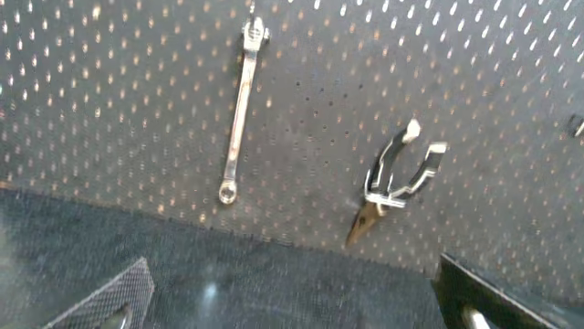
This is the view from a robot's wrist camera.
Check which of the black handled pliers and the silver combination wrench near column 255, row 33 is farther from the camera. The black handled pliers.
